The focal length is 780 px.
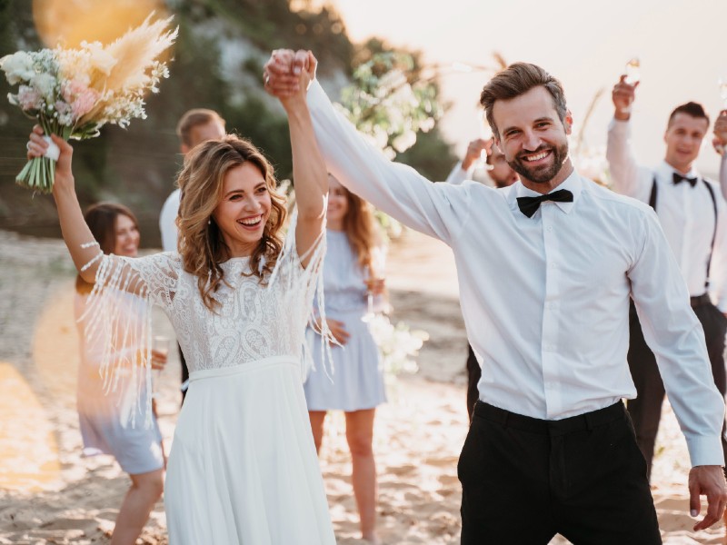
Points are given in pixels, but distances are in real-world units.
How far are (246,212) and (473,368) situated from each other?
1806 mm

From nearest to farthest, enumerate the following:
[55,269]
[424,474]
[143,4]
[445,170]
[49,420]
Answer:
1. [424,474]
2. [49,420]
3. [55,269]
4. [143,4]
5. [445,170]

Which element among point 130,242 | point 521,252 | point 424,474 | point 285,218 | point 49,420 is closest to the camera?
point 521,252

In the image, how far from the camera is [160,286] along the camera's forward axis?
8.66ft

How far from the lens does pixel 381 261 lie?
4.40m

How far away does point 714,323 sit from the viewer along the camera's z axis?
13.0 ft

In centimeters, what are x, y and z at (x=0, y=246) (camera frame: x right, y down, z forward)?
(-761, -54, 1644)

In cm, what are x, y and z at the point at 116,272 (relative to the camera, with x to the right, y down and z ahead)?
(-81, 0, 257)

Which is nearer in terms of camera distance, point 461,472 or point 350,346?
point 461,472

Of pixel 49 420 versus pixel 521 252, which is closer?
pixel 521 252

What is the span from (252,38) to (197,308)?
92.0ft

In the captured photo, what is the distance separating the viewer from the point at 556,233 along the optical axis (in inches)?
88.4

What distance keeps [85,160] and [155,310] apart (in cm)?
1013

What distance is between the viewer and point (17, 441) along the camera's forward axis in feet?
19.9

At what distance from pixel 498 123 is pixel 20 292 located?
12.3m

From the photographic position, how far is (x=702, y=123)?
4.21 meters

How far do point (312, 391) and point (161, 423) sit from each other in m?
2.89

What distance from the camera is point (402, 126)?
6.05m

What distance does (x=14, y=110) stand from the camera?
19.1 metres

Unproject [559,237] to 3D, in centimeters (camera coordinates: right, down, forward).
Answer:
(56, -10, 224)

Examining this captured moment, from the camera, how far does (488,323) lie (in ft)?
7.60

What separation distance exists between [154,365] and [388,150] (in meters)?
3.07

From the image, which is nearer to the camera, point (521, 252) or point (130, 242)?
point (521, 252)
